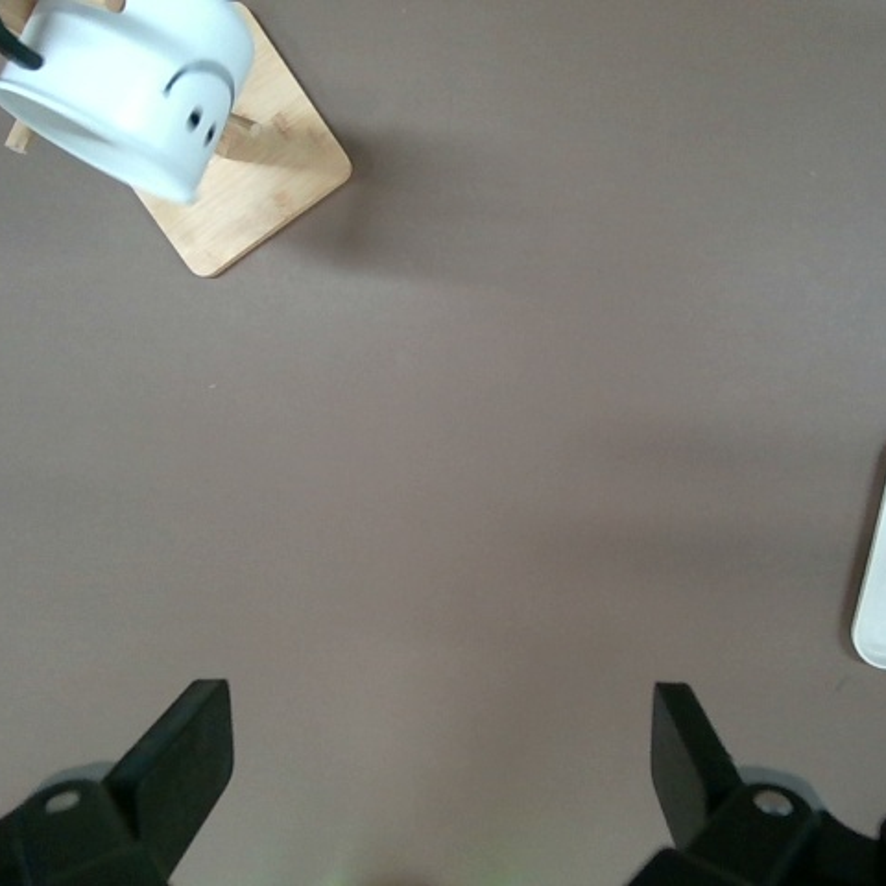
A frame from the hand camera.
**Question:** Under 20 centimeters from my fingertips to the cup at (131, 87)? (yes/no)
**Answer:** no

